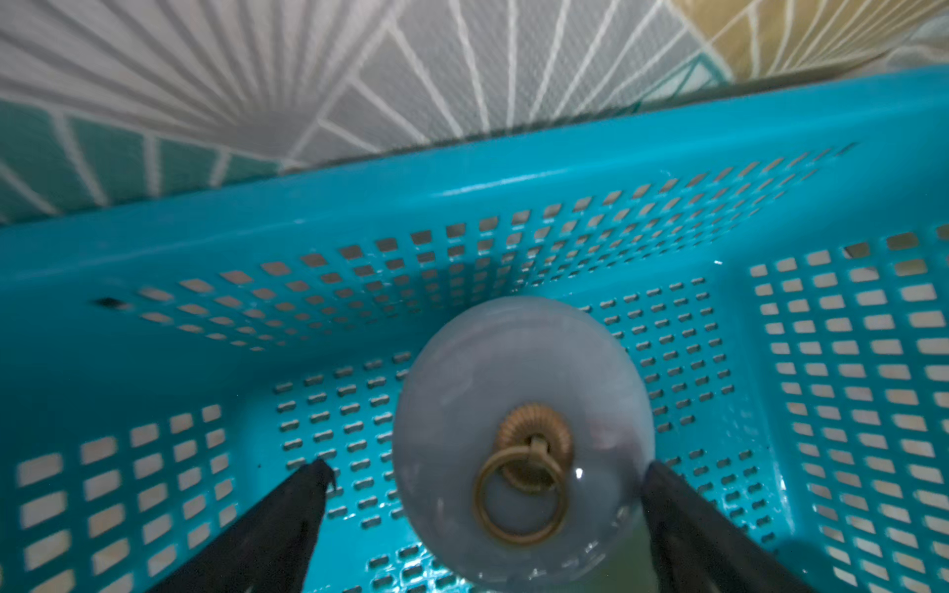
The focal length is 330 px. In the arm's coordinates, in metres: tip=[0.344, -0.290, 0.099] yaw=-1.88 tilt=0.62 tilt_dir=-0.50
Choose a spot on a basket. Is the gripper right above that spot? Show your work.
Basket: pixel (219, 326)
Spot straight below the gripper: (478, 480)
Error right in the picture ≈ -0.088 m
Error up in the picture ≈ 0.042 m
Picture right, in the arm's axes = (cos(yaw), sin(yaw)) = (cos(-1.88), sin(-1.88)) = (-0.304, -0.953)
Picture up, in the arm's axes = (-sin(yaw), cos(yaw)) = (0.953, -0.304)
Move = error right × picture right + error up × picture up = -0.088 × (-0.304, -0.953) + 0.042 × (0.953, -0.304) = (0.067, 0.071) m
Goal = tip + move = (0.344, -0.290) + (0.067, 0.071) = (0.411, -0.219) m
Distance to move = √(0.067² + 0.071²) = 0.098 m
Lined up (within 0.02 m)? 0.098 ≥ 0.02, so no
